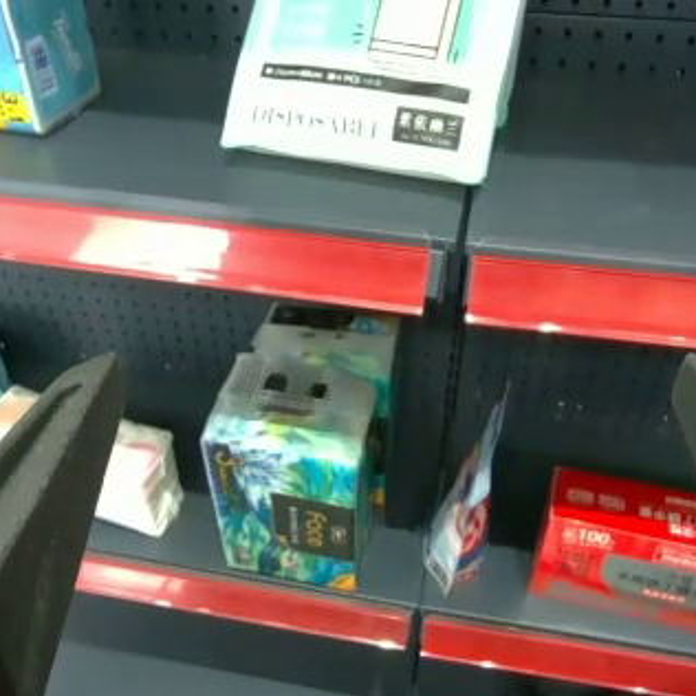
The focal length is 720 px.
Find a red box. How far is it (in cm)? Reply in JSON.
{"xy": [637, 547], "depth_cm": 63.4}
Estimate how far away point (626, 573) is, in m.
0.661
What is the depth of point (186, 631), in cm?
106.1
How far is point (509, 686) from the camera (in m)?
1.011
